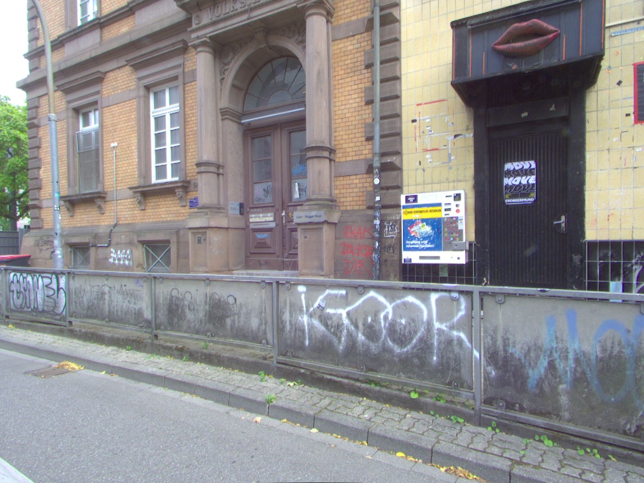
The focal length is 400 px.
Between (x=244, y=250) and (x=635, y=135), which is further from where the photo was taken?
(x=244, y=250)

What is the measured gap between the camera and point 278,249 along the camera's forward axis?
27.5 ft

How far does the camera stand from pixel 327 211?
661cm

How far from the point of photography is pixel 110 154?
33.5 ft

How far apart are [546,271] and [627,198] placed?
1.32m

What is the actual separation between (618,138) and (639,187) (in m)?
0.66

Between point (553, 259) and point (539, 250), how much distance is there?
0.21 meters

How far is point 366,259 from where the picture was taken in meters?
6.63

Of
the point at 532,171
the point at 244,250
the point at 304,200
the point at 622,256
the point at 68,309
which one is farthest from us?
the point at 244,250

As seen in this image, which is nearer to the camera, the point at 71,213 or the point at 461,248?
the point at 461,248

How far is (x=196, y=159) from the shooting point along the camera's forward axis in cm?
877

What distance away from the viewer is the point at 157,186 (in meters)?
9.06

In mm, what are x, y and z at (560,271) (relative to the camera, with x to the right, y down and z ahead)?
(3403, 419, 5703)

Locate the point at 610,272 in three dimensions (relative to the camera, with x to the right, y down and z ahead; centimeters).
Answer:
(374, 39, 518)

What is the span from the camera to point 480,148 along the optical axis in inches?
236

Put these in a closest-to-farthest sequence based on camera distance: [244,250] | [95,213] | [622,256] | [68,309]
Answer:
[622,256] < [68,309] < [244,250] < [95,213]

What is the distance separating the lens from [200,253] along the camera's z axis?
26.4 feet

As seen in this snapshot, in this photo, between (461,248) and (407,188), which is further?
(407,188)

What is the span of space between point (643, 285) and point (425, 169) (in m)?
3.20

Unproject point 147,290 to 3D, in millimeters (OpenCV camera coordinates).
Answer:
(-2392, 639, 5355)

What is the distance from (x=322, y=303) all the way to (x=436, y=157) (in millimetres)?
3558

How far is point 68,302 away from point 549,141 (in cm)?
768

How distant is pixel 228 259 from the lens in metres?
8.32
